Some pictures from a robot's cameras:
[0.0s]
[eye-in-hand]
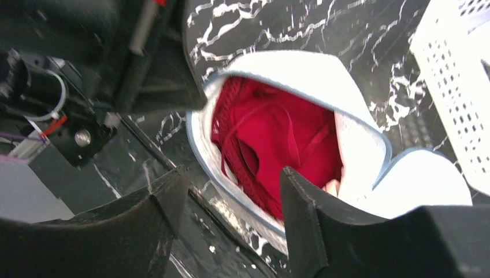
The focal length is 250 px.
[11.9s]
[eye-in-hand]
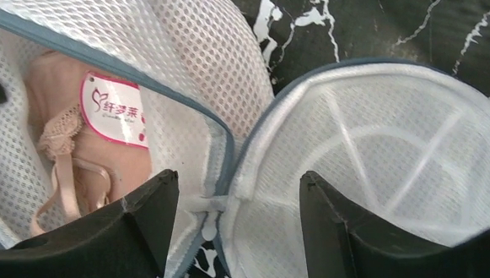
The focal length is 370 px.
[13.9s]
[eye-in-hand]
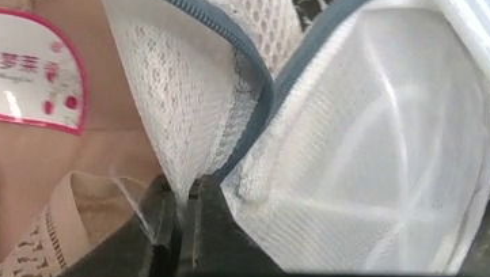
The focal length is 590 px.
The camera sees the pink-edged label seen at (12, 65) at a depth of 18.0 centimeters.
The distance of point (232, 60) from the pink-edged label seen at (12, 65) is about 7.9 centimeters.
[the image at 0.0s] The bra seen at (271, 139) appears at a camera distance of 22.3 centimeters.
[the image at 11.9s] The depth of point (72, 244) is 7.5 centimeters.
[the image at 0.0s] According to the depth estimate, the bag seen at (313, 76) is 20.2 centimeters from the camera.
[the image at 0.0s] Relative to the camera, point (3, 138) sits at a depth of 32.5 centimeters.
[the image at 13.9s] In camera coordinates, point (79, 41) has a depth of 18.0 centimeters.
